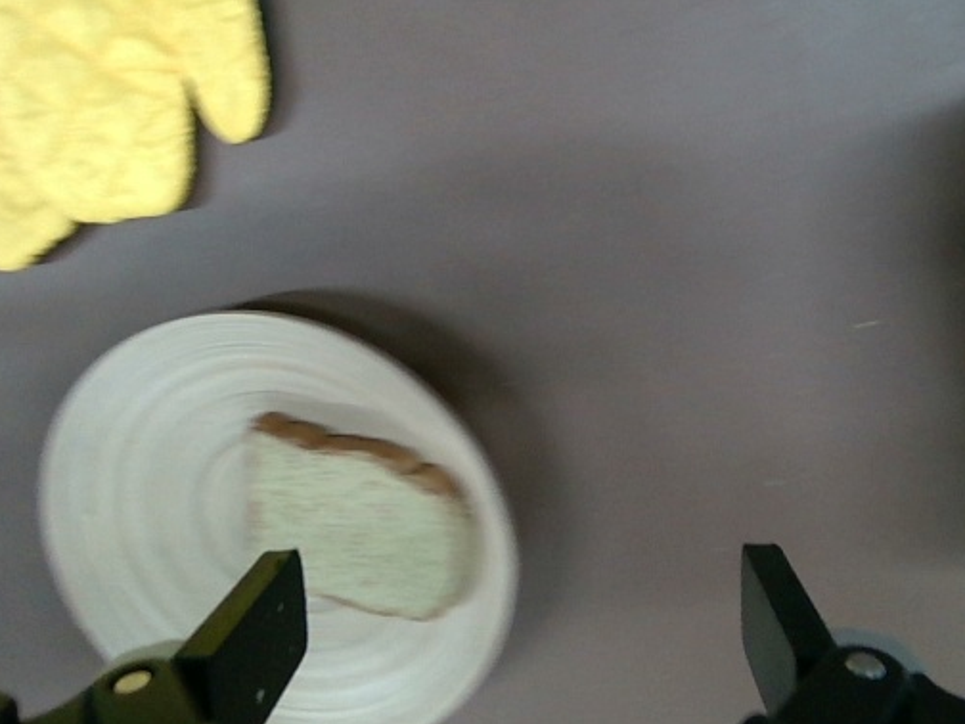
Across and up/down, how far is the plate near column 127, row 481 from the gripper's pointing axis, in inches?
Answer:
It's 10.7 in to the left and 3.8 in down in the gripper's frame.
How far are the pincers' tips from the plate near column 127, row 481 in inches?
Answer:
It's 16.3 in.
